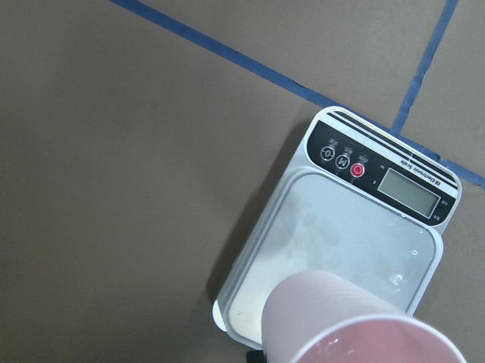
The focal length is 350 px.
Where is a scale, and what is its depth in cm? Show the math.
Position in the image: (361, 206)
Endpoints: (264, 210), (421, 296)
Size in the image = √((421 - 264)² + (296 - 210)²) = 179 px
Physical size ≈ 15.2 cm
Distance from the camera = focal length × physical size / size in the image = 350 × 15.2 / 179 = 29.7 cm
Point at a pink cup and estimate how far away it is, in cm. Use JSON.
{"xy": [322, 319], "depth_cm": 16.5}
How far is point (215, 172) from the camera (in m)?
0.297
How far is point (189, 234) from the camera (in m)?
0.299
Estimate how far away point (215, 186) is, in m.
0.298
